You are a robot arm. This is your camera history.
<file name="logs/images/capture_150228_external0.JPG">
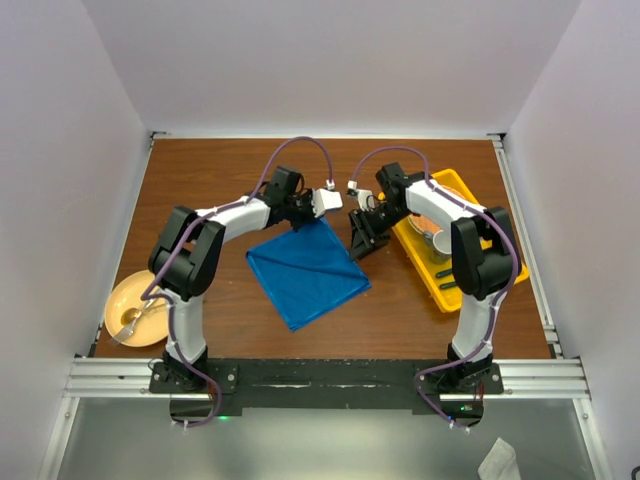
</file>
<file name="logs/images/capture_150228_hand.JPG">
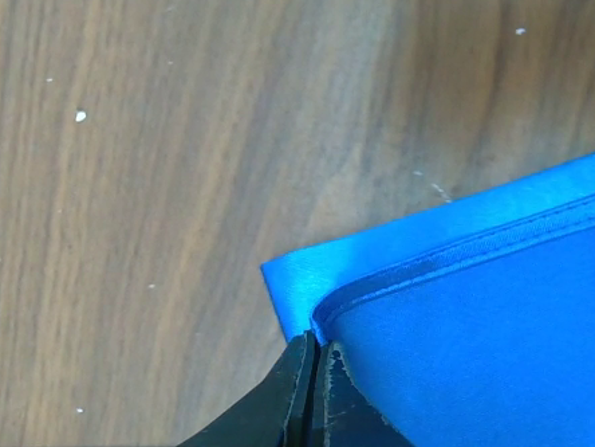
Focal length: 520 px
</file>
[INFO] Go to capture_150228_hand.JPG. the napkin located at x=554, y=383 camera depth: 144mm
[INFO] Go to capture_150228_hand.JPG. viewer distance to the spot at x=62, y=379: 205mm
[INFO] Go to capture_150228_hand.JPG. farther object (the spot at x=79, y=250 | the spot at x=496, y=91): the spot at x=79, y=250
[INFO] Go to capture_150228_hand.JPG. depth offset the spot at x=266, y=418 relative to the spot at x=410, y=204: -79mm
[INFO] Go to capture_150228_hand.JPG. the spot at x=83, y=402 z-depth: 202mm
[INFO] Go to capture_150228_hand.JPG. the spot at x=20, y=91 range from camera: 214mm
